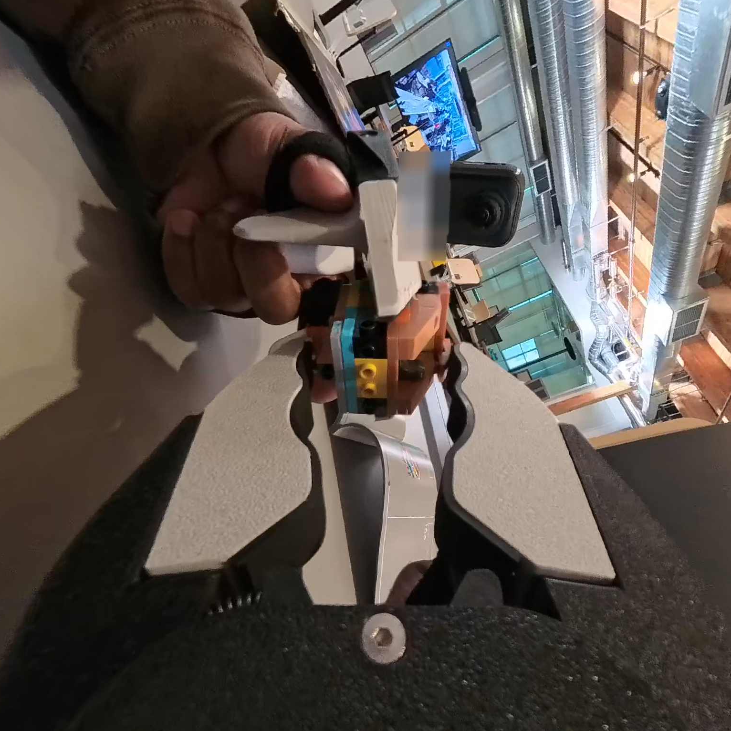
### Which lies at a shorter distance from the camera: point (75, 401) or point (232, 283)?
Point (75, 401)

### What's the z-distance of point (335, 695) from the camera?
4.5 centimetres

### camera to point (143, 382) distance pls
17.6 centimetres

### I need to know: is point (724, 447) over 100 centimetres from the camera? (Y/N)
N

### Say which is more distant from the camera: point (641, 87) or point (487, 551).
Point (641, 87)

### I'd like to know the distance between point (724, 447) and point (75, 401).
69.1 centimetres

